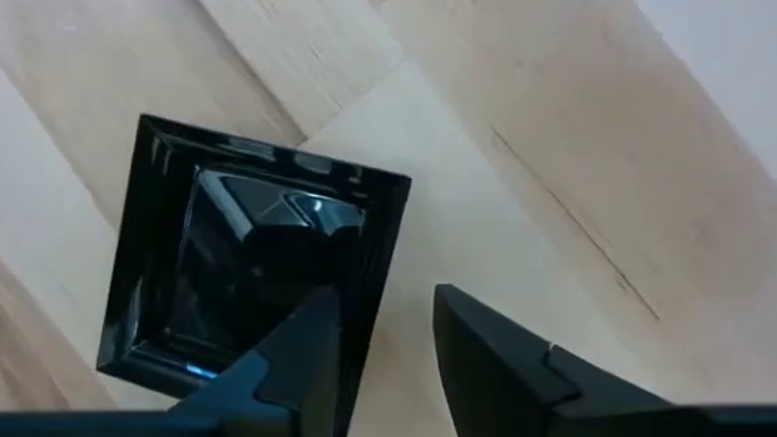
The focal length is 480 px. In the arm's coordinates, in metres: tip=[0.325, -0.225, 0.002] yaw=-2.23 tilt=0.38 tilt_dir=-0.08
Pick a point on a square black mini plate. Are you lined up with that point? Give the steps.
Square black mini plate: at (262, 222)
Where the gripper would land: (401, 303)
Error right in the image ≈ -0.032 m
Error up in the image ≈ 0.020 m
Image right, in the arm's axes = (cos(yaw), sin(yaw)) = (cos(-2.23), sin(-2.23)) = (-0.612, -0.790)
Image up, in the arm's axes = (-sin(yaw), cos(yaw)) = (0.790, -0.612)
Move = error right × image right + error up × image up = -0.032 × (-0.612, -0.790) + 0.020 × (0.790, -0.612) = (0.035, 0.013) m
Goal = tip + move = (0.325, -0.225) + (0.035, 0.013) = (0.360, -0.212) m
Distance to move = √(0.035² + 0.013²) = 0.037 m
Lined up (within 0.02 m)? 0.037 ≥ 0.02, so no
